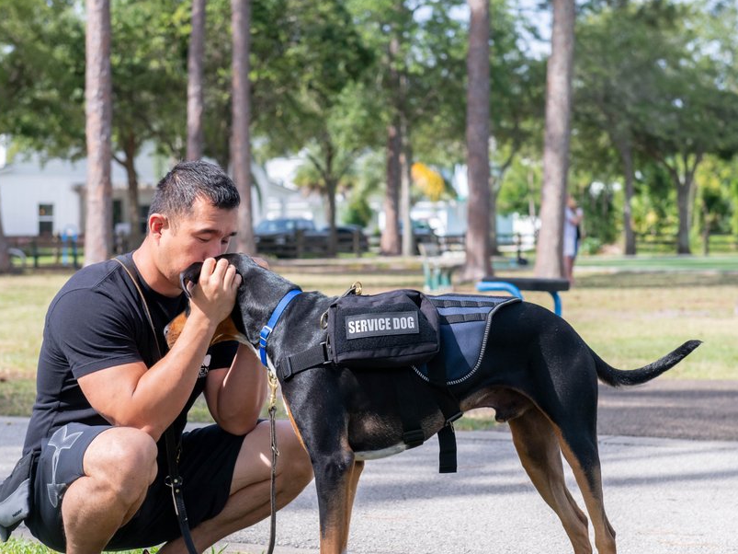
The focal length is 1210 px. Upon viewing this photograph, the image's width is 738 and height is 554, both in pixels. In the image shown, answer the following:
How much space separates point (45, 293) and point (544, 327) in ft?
67.5

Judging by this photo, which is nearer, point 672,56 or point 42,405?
point 42,405

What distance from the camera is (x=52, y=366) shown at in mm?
4044

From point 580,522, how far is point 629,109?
4356 cm

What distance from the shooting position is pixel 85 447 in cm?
385

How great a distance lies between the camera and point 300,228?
163 ft

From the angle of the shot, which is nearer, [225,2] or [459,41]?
[225,2]

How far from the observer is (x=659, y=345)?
13.1 meters

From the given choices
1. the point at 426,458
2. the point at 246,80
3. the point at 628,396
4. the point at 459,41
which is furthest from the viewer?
the point at 459,41

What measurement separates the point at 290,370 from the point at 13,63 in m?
36.2

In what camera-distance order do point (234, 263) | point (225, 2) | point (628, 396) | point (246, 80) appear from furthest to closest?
point (225, 2), point (246, 80), point (628, 396), point (234, 263)

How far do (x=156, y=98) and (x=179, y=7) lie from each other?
10.9 ft

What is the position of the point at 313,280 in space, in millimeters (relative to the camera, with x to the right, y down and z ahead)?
(-1210, 71, 26621)

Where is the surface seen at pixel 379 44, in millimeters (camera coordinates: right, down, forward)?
(335, -7700, 40361)

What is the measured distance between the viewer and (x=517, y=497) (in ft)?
19.8

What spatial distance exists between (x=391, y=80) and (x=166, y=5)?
9.97m

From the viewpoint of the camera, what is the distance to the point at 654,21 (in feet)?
84.4

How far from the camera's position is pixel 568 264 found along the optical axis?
23723 mm

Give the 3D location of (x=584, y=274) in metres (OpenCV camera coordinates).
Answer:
(5.31, -0.06, 29.85)

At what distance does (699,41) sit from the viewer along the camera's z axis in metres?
55.0

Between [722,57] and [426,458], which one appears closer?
[426,458]

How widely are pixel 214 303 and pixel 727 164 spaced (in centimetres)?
6008

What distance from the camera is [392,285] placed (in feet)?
79.7
